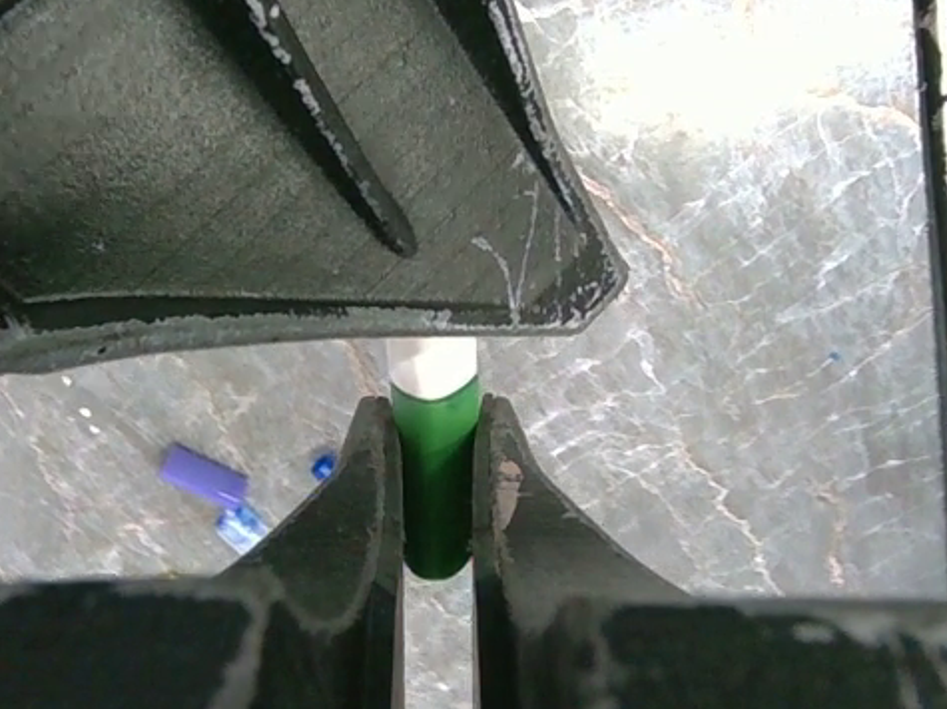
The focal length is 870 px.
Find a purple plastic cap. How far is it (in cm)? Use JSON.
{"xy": [192, 471], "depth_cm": 30.4}
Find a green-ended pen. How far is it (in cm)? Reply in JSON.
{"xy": [433, 363], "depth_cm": 11.6}
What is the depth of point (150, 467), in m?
0.313
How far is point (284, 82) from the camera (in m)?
0.082
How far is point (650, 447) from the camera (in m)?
0.309
